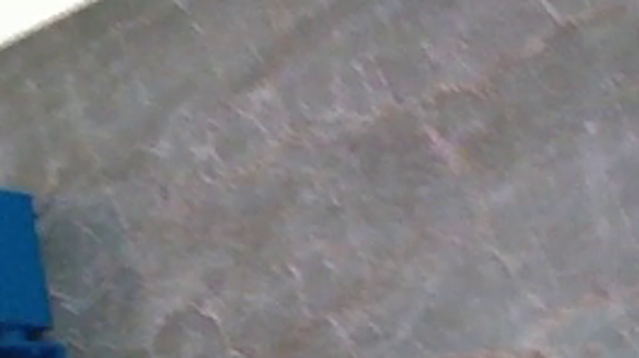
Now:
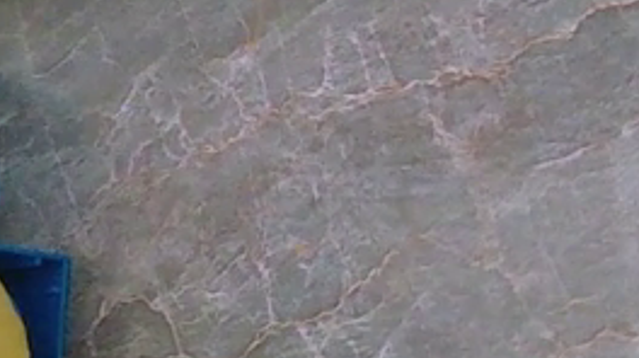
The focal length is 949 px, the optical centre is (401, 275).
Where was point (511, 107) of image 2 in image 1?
[494, 114]
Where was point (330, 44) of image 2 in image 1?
[338, 73]
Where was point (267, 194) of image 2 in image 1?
[293, 206]
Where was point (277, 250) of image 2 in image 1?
[305, 253]
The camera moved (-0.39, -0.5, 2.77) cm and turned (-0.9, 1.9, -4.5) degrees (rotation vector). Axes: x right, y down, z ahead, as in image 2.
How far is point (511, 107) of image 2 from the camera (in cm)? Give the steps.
In image 1: (494, 114)
Lens distortion: small
Without the rotation = (494, 114) rotated by (0.9, -1.9, 4.5) degrees = (475, 106)
Parallax in x = 475 - 511 = -36 px
Pixels from centre = 475 - 401 = 74 px
Depth = (focal length * move right - pixels from centre * move ahead) / parallax = (949 * (-0.39) - 74 * 2.77) / (-36) = (-370.11 - 204.98) / (-36) = -575.09 / (-36) = 16.0 cm
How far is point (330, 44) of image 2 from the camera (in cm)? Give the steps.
In image 1: (338, 73)
Lens distortion: small
Without the rotation = (338, 73) rotated by (0.9, -1.9, 4.5) degrees = (323, 51)
Parallax in x = 323 - 330 = -7 px, too small to triangulate
Estimated depth ≈ 17.6 cm
